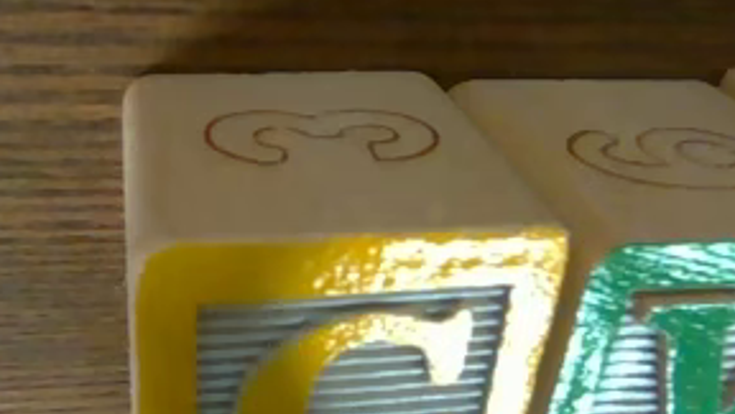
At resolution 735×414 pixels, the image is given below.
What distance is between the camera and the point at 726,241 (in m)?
0.06

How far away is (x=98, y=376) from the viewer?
0.293 ft

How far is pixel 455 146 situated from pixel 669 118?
0.077 feet

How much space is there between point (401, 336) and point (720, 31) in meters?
0.05

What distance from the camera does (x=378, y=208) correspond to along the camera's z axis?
0.06 m

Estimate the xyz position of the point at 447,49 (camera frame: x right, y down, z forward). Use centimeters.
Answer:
(0.7, -1.5, 8.1)

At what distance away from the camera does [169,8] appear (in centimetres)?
7.2

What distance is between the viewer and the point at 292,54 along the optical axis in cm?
7.7

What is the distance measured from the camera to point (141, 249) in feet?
0.17

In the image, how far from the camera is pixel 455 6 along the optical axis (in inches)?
3.11

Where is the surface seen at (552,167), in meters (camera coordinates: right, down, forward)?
(0.014, -0.003, 0.067)

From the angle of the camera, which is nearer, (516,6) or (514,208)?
(514,208)

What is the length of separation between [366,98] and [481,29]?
0.60 inches

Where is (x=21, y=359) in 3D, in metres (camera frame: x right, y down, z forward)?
(-0.037, 0.016, 0.086)

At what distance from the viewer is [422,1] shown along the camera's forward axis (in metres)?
0.08

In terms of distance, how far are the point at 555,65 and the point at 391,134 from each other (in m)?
0.03

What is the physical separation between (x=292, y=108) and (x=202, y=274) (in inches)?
0.89

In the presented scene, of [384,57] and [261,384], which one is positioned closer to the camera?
[261,384]

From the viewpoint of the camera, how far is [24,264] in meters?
0.08

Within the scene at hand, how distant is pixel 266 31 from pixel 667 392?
4.5 centimetres
